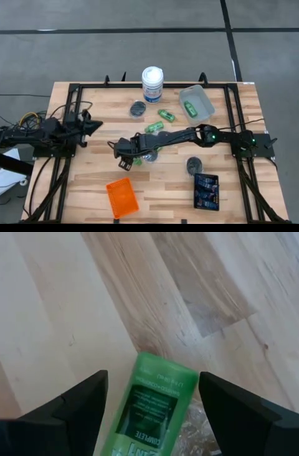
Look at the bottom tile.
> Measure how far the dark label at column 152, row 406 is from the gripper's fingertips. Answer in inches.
0.6 in
